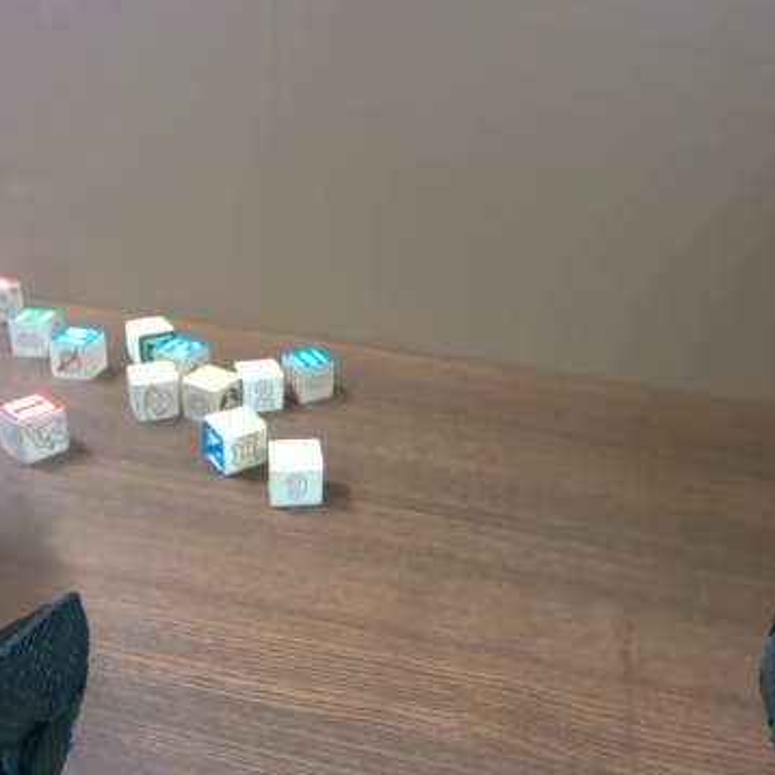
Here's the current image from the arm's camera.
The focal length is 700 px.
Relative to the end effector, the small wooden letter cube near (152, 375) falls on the left.
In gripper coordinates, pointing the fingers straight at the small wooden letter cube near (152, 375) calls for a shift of 192 millimeters left and 125 millimeters down.
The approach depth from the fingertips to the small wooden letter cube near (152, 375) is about 371 millimeters.
